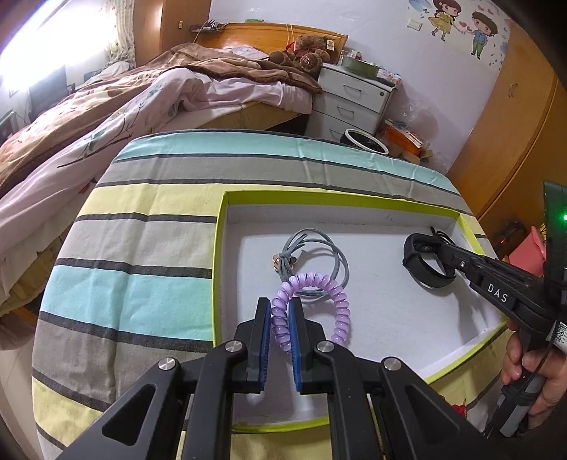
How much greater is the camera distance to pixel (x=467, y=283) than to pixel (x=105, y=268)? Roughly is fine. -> Approx. 2 in
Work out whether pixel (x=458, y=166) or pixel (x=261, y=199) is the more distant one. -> Pixel (x=458, y=166)
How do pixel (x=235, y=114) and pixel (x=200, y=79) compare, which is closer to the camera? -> Pixel (x=200, y=79)
